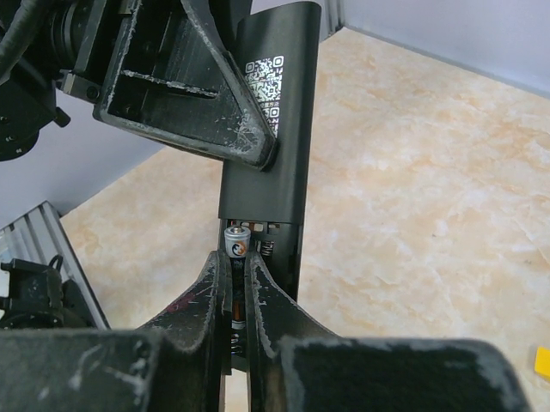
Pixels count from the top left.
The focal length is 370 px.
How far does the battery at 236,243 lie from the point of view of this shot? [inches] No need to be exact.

5

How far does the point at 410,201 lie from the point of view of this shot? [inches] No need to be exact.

20

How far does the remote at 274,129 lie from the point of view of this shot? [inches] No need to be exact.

6

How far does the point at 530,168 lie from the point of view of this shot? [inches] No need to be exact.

20

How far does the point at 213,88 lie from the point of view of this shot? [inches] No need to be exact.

6

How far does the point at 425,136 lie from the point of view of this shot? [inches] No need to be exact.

23

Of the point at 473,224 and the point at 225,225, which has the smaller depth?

point at 225,225

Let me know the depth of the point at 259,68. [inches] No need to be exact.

6

